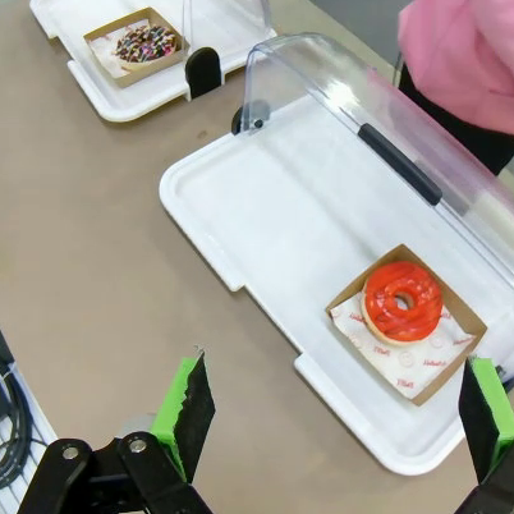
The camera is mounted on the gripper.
width of the donut at (400,303) in scene: 0.090 meters
